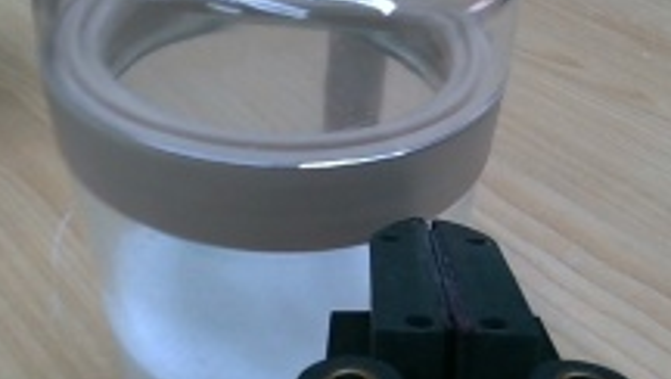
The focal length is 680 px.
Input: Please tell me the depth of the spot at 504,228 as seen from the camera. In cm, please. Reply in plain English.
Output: From where the picture was taken, the spot at 504,228 is about 22.5 cm away.
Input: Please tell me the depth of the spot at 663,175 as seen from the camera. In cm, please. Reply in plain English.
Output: From where the picture was taken, the spot at 663,175 is about 25.6 cm away.
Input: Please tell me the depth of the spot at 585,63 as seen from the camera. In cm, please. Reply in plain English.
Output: From where the picture was taken, the spot at 585,63 is about 32.2 cm away.
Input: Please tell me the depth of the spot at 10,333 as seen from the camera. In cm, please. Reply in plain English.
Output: From where the picture was taken, the spot at 10,333 is about 17.8 cm away.
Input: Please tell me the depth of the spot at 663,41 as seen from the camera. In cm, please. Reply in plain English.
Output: From where the picture was taken, the spot at 663,41 is about 34.9 cm away.
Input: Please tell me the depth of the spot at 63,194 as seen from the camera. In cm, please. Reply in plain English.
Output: From where the picture was taken, the spot at 63,194 is about 22.3 cm away.
